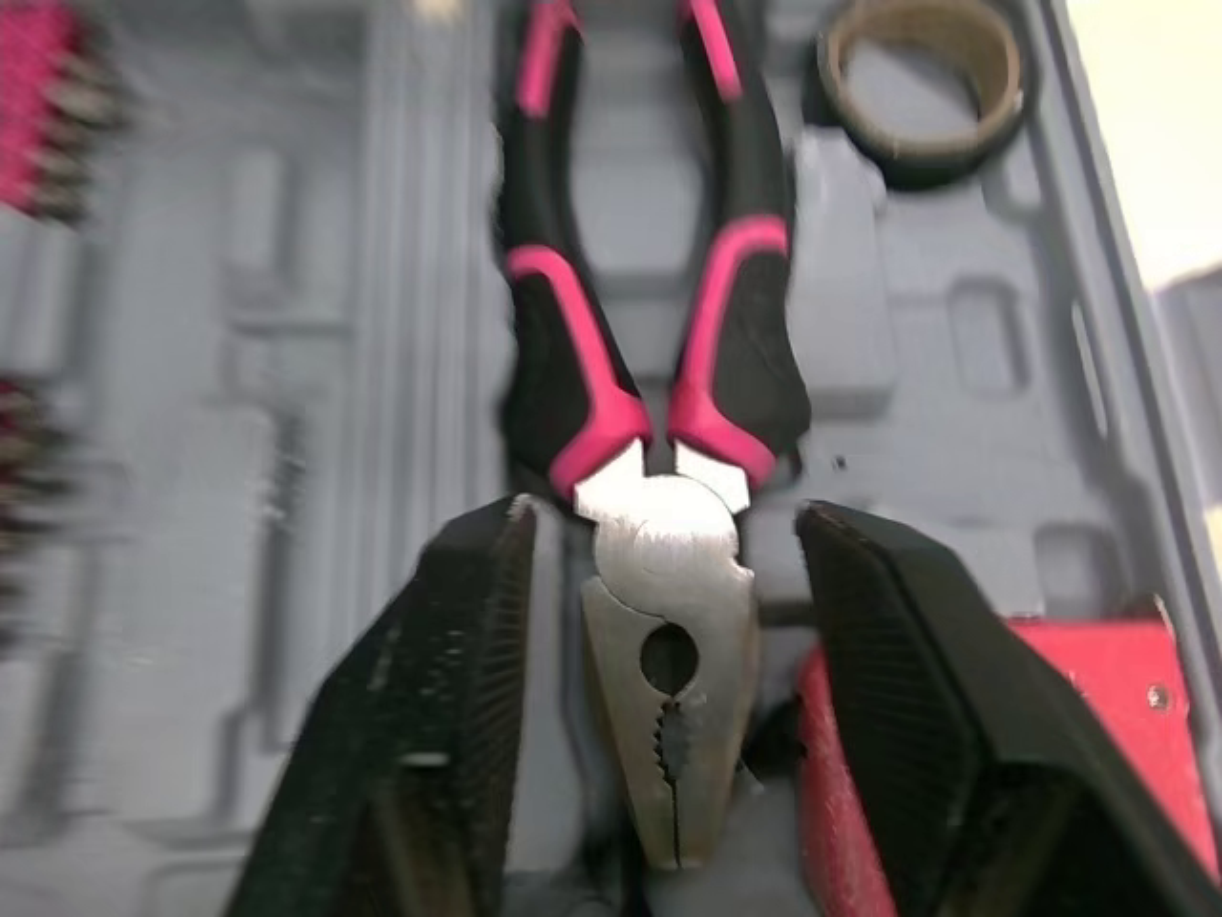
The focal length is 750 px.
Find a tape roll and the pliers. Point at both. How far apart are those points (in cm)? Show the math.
Tape roll: at (969, 37), depth: about 14.7 cm
Pliers: at (669, 606), depth: about 10.8 cm
Difference across the image: about 12.3 cm
Depth difference = 14.7 - 10.8 = 3.9 cm
Straight-line distance = sqrt(difference across the image^2 + depth difference^2) = sqrt(12.3^2 + 3.9^2) = 12.9 cm
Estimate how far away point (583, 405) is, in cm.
11.5
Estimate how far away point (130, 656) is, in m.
0.110
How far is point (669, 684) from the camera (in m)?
0.108
